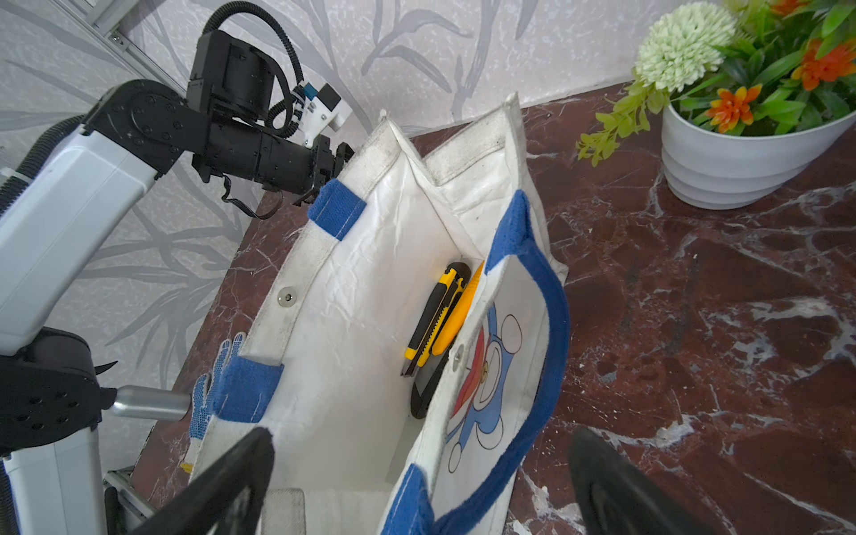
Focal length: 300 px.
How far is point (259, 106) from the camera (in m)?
0.332
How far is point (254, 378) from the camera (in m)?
0.211
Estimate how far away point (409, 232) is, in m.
0.316
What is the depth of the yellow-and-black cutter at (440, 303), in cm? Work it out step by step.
Actual span ≈ 15.7 cm
Opposite edges: (403, 375), (462, 262)
Apparent span = √((462 - 403)² + (375 - 262)²) = 127 px
Distance = focal length × actual span / apparent span = 300 × 15.7 / 127 = 37.1 cm
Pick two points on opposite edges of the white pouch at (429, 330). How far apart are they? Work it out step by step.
Actual span ≈ 25.3 cm
Opposite edges: (281, 268), (560, 386)
Apparent span = √((560 - 281)² + (386 - 268)²) = 303 px
